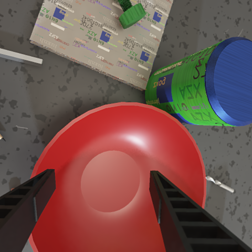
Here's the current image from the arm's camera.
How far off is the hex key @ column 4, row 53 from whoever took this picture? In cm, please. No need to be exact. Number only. 19
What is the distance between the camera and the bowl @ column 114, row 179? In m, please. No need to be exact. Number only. 0.24
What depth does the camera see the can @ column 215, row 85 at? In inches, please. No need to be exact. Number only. 6
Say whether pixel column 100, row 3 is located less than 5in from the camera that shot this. nope
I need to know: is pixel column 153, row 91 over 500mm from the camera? nope
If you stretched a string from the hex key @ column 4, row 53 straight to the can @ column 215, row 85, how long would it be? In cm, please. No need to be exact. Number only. 19
